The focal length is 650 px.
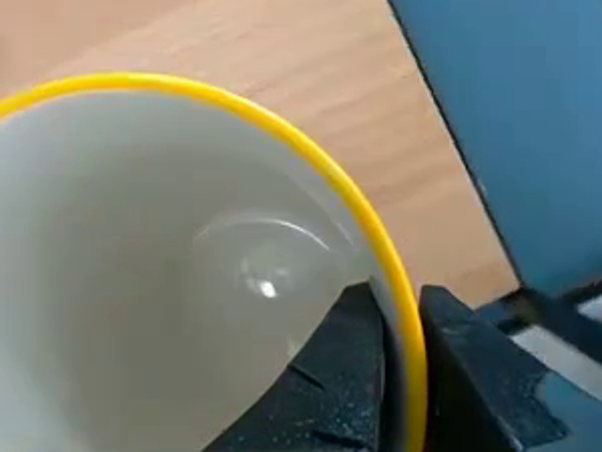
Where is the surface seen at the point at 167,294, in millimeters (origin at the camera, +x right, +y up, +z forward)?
(-28, -14, 142)

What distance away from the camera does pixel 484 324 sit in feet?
0.290

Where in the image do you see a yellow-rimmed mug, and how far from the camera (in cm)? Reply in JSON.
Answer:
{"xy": [113, 316], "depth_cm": 13.6}

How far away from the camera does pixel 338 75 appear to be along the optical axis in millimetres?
211

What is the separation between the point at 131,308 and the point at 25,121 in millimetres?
51

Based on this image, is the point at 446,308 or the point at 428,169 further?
the point at 428,169

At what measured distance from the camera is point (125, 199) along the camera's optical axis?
12.4cm

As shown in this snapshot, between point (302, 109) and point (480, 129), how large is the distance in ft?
0.270

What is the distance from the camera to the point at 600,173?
252mm

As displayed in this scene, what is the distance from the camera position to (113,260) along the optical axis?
0.133 metres

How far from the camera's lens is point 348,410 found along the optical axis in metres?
0.067

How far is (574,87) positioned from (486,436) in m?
0.220

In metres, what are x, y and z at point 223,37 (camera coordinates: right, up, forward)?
(-0.025, 0.061, 0.213)

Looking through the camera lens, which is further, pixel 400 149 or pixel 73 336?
pixel 400 149

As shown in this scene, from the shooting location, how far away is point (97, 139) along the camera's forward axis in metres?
0.108

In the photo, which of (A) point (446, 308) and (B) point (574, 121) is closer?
(A) point (446, 308)

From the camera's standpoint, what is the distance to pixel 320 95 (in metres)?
0.211

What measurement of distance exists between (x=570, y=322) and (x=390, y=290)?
0.100 metres
